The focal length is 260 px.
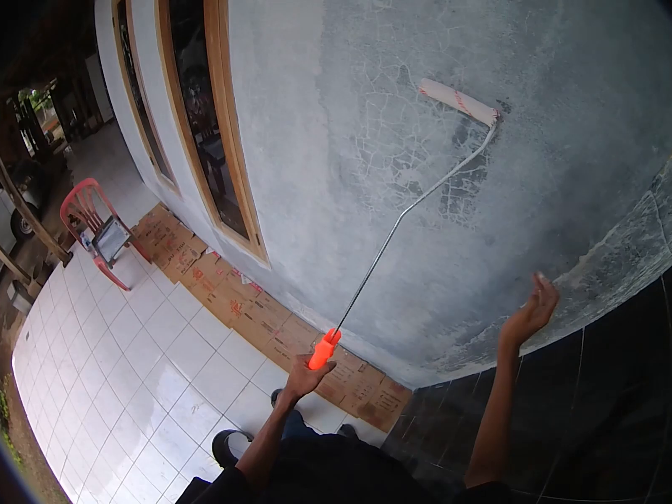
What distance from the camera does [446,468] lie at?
54.3 cm

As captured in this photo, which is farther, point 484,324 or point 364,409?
point 364,409

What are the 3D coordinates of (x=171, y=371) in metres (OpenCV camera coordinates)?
(-1.146, 0.799, 1.368)

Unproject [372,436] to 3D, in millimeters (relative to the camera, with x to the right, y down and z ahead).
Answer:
(199, 1093, 1238)

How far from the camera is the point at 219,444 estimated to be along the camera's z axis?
1.034m

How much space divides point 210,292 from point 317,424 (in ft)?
3.791

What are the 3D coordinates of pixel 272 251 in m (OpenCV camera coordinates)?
(-0.280, -0.004, 1.122)

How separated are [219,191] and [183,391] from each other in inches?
66.77

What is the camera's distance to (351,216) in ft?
2.088

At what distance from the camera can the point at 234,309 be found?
163.1cm

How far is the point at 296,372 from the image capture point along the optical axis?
1.543 ft

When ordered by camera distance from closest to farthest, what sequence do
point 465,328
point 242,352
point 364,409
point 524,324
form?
point 524,324
point 465,328
point 364,409
point 242,352

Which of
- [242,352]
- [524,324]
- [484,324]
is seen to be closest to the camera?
[524,324]

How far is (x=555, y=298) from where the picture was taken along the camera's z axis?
0.288 m

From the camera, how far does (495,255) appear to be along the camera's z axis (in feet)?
1.461

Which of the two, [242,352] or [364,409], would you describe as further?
[242,352]

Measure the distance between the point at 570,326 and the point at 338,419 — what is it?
1314 mm

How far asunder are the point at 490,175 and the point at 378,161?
0.689ft

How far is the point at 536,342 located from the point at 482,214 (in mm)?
436

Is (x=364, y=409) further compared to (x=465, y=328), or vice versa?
(x=364, y=409)

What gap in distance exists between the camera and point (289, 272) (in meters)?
1.161

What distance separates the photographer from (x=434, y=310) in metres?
0.713

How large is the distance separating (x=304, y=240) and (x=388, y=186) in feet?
1.418
